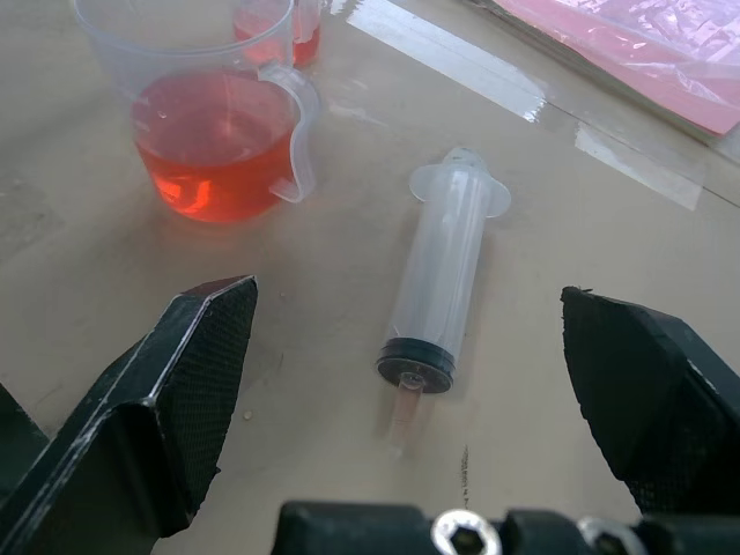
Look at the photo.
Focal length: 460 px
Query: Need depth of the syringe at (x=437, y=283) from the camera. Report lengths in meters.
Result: I'd say 0.219 m.
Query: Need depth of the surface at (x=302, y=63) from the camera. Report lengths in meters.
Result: I'd say 0.335 m.
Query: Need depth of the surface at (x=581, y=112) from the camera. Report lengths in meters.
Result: I'd say 0.342 m.
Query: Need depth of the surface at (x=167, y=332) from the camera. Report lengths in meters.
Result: I'd say 0.068 m.
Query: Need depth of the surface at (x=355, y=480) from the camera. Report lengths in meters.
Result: I'd say 0.183 m.
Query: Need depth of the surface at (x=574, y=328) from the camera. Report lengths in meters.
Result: I'd say 0.095 m.
